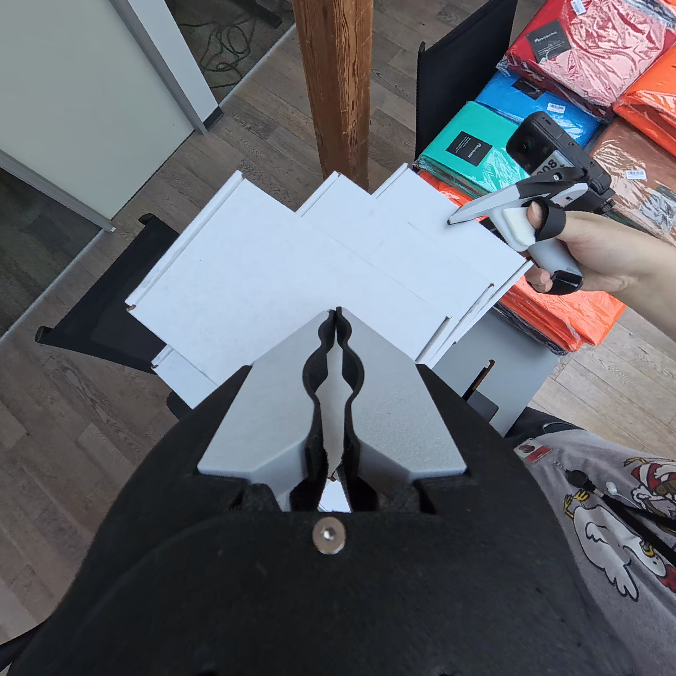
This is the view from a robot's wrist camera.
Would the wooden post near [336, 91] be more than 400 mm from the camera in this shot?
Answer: Yes.
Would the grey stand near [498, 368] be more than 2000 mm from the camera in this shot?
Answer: No.
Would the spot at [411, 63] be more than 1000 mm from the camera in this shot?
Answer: Yes.
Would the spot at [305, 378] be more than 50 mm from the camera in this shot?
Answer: Yes.
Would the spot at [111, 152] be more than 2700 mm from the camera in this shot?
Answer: No.
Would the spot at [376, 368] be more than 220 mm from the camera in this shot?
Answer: No.
